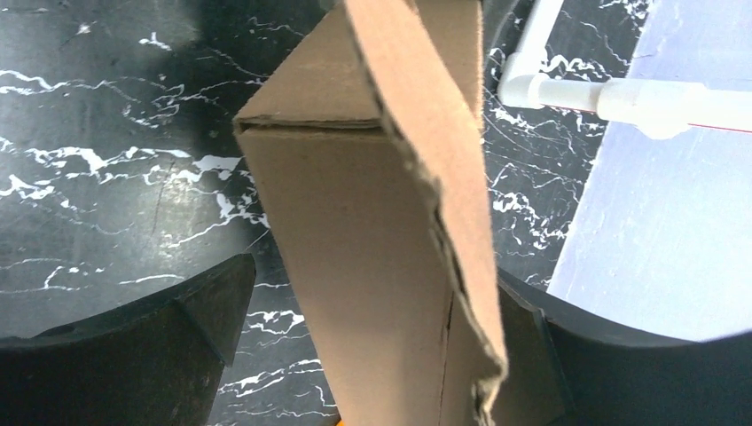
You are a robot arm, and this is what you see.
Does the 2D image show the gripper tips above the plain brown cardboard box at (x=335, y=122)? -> No
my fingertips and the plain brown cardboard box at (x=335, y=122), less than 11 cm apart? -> Yes
